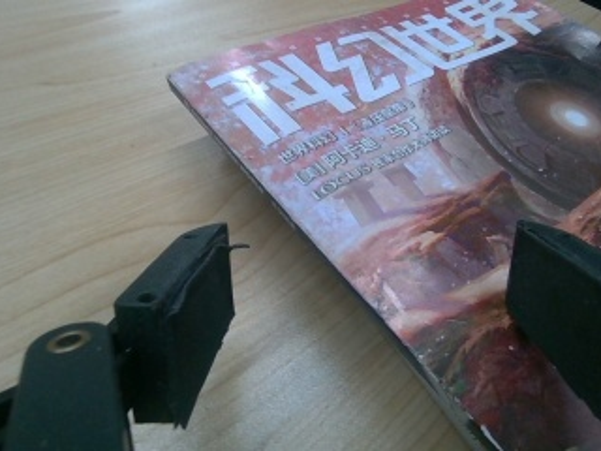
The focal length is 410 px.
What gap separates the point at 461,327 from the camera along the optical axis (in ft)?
0.32

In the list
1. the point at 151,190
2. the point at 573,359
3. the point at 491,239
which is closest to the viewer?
the point at 573,359

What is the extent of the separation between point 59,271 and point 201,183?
57 millimetres

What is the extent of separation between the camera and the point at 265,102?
0.473 feet

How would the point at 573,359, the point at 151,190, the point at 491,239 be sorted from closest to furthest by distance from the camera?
the point at 573,359, the point at 491,239, the point at 151,190

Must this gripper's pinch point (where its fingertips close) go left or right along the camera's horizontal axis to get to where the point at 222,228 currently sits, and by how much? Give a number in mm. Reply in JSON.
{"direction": "left", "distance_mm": 35}

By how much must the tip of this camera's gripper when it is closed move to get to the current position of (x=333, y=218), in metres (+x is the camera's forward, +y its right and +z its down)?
(0.003, -0.008, -0.009)

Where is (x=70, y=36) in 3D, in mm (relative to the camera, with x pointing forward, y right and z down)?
(218, -119, -98)

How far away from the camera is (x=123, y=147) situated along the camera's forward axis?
0.562ft

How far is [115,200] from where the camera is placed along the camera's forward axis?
154mm

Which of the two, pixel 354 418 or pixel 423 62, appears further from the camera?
pixel 423 62

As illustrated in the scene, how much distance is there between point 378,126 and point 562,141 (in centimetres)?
6.9

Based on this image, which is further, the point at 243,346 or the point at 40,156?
the point at 40,156

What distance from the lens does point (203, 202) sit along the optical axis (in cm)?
15.7

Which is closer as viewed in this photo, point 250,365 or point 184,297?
point 184,297

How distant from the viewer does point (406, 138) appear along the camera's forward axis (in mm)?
137

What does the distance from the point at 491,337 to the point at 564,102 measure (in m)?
0.12

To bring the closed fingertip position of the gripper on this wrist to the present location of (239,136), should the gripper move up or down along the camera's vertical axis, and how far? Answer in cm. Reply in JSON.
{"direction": "up", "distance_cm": 3.6}

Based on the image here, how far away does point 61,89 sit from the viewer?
0.19 m

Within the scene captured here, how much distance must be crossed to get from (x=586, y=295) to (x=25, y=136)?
198 millimetres

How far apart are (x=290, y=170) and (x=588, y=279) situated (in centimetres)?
8.4

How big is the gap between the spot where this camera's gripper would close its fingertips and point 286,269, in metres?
0.04

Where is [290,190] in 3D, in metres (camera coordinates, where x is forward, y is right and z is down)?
(0.121, -0.003, -0.010)

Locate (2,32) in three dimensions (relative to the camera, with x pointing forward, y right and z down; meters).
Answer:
(0.216, -0.150, -0.098)

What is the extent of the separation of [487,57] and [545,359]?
0.14m

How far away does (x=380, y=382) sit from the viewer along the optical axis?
4.66 inches

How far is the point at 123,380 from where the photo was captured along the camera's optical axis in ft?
0.21
